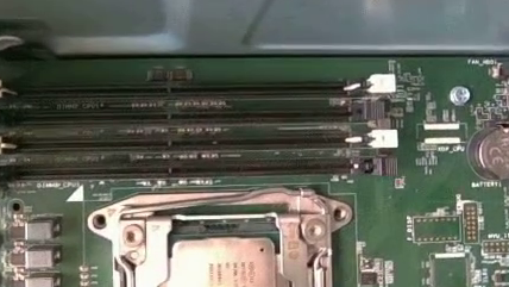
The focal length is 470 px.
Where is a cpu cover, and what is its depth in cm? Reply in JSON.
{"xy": [139, 285], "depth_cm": 17.5}
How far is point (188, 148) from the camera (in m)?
0.183
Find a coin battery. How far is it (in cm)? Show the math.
Position in the image: (496, 150)
Endpoints: (497, 124), (497, 179)
Size in pixels = 179 − 124 = 55 px
Physical size ≈ 2.2 cm
Distance from the camera = focal length × physical size ÷ size in pixels = 470 × 2.2 ÷ 55 = 18.8 cm
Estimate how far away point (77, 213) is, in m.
0.181
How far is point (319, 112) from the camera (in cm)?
18.6
